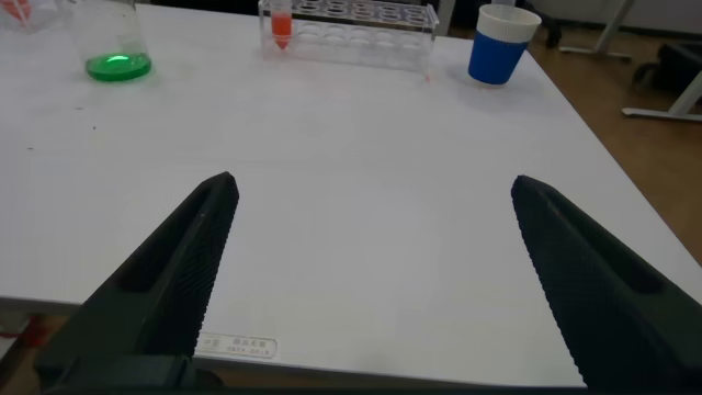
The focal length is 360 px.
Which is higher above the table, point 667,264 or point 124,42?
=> Point 124,42
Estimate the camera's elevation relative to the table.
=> 22.4 cm
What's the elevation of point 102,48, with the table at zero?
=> 4.1 cm
